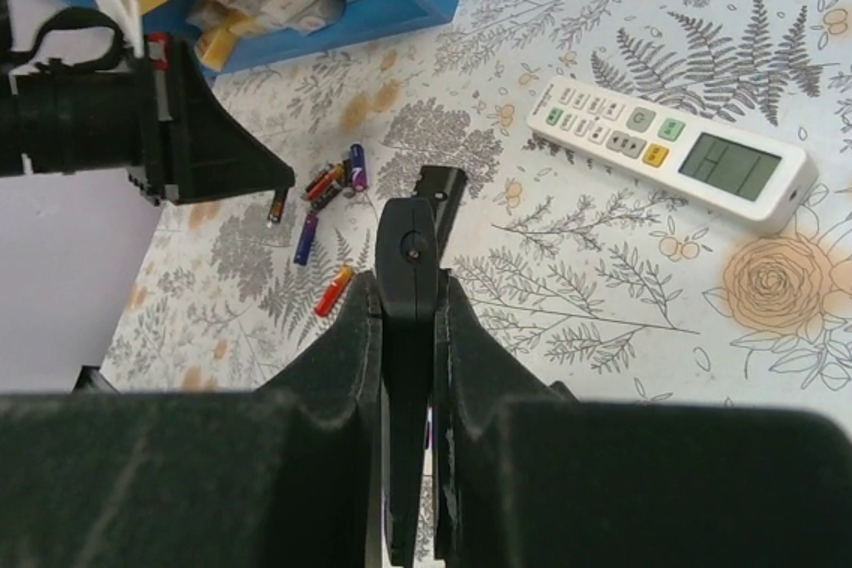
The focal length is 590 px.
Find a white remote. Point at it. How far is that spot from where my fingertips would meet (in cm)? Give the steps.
Where the fingertips would meet: at (413, 290), depth ≈ 14.9 cm
White remote: at (750, 177), depth ≈ 24.4 cm
Ahead = object depth − fingertip depth = 24.4 − 14.9 = 9.5 cm
Right of the fingertips ≈ 14.0 cm
Down from the fingertips ≈ -3.5 cm
Straight-line distance = √(ahead² + right² + down²) = √(9.5² + 14.0² + (-3.5)²) = 17.3 cm
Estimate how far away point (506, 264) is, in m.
0.342
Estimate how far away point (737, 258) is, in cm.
25.4
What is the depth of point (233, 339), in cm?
53.2
